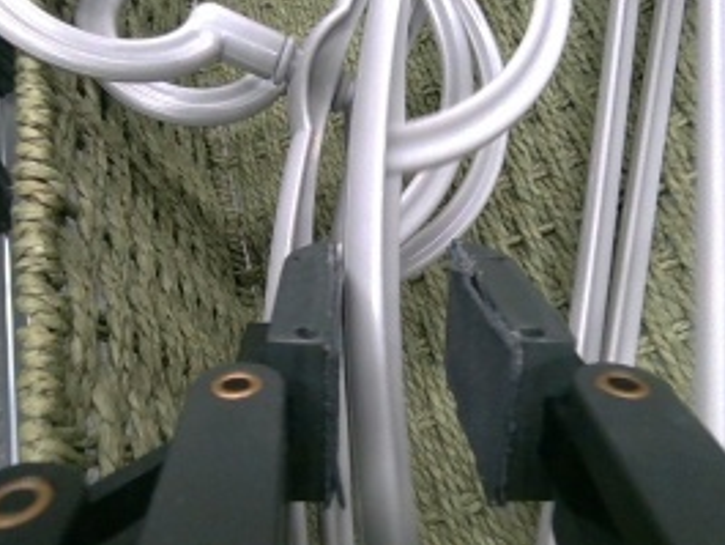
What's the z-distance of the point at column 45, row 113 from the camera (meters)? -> ~0.123 meters
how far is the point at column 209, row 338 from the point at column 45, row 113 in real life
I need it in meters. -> ~0.079 meters
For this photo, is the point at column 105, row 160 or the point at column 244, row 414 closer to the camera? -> The point at column 244, row 414
